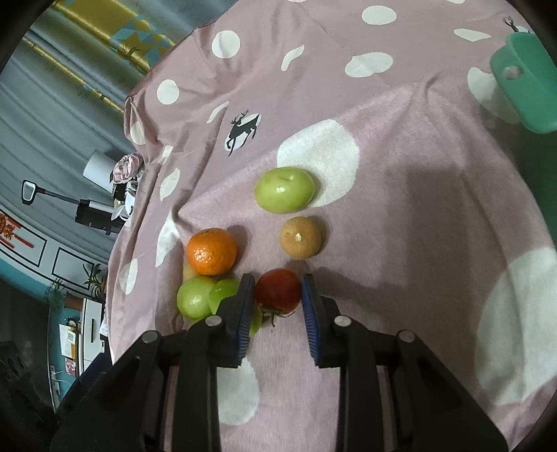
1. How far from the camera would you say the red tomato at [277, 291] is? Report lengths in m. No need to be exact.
roughly 0.11 m
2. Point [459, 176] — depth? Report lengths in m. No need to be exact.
roughly 0.09 m
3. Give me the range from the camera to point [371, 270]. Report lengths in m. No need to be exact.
roughly 0.11 m
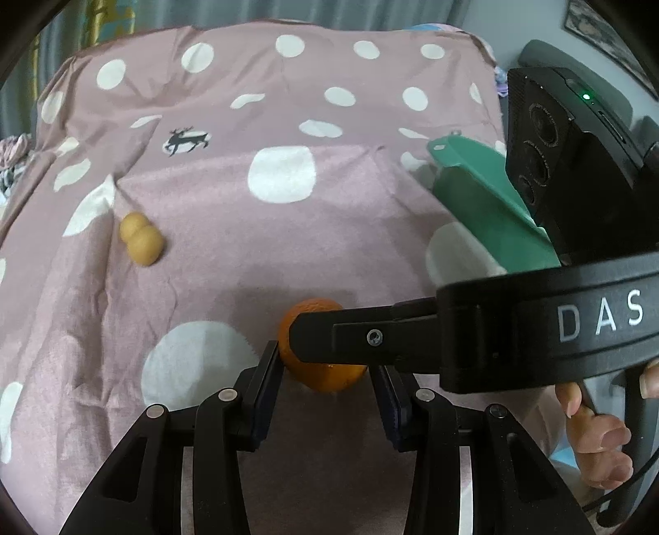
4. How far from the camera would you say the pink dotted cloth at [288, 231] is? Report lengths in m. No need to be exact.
roughly 0.19 m
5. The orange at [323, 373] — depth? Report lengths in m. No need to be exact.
roughly 0.10 m
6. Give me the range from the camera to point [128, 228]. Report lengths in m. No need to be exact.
roughly 0.14 m
